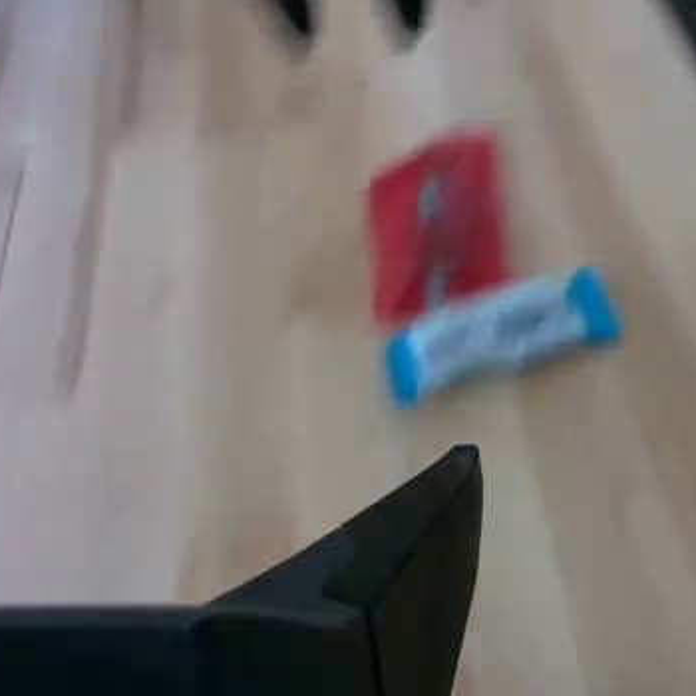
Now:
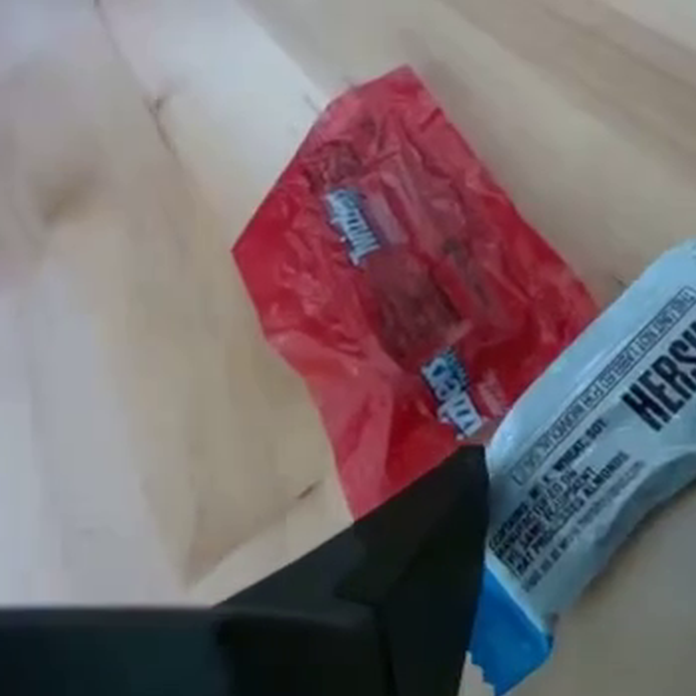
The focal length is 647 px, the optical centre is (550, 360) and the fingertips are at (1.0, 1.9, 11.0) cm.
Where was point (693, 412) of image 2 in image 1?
[514, 344]
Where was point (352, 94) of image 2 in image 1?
[456, 137]
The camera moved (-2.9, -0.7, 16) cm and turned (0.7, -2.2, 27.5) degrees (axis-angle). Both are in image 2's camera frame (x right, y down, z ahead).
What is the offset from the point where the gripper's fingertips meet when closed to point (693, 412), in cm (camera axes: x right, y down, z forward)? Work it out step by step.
Same point in image 1: (514, 344)
Lens distortion: small
With the camera's turn undone = (514, 344) rotated by (-0.7, 2.2, -27.5) degrees = (536, 364)
Disparity in x = 536 - 693 = -157 px
Pixels from centre = 536 - 550 = -14 px
Depth = (focal length * move right - pixels from centre * move ahead) / disparity = (647 * (-2.9) - (-14) * 16) / (-157) = (-1876.3 - (-224)) / (-157) = -1652.3 / (-157) = 10.5 cm
Right of the camera = (x - centre x) * depth / focal length = (693 - 550) * 10.5 / 647 = 2.3 cm
Down from the camera = (y - centre y) * depth / focal length = (412 - 360) * 10.5 / 647 = 0.8 cm
From the fingertips = (right, down, depth) - fingertips = (2.3, 0.8, 10.5) - (1.0, 1.9, 11.0) = (1.3, -1.1, -0.5) cm
Would closing now pinch that exact spot? maybe
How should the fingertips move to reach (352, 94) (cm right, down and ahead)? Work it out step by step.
Same point in image 1: (456, 137)
Lens distortion: small
With the camera's turn undone = (456, 137) rotated by (-0.7, 2.2, -27.5) degrees = (391, 209)
Disparity in y = 209 - 94 = 115 px
Pixels from centre = 209 - 360 = -151 px
Depth = (focal length * move down - pixels from centre * move ahead) / disparity = (647 * (-0.7) - (-151) * 16) / 115 = (-452.9 - (-2416)) / 115 = 1963.1 / 115 = 17.1 cm
Right of the camera = (x - centre x) * depth / focal length = (352 - 550) * 17.1 / 647 = -5.2 cm
Down from the camera = (y - centre y) * depth / focal length = (94 - 360) * 17.1 / 647 = -7.0 cm
From the fingertips = (right, down, depth) - fingertips = (-5.2, -7.0, 17.1) - (1.0, 1.9, 11.0) = (-6.2, -8.9, 6.1) cm
Would closing now pinch that exact spot? no
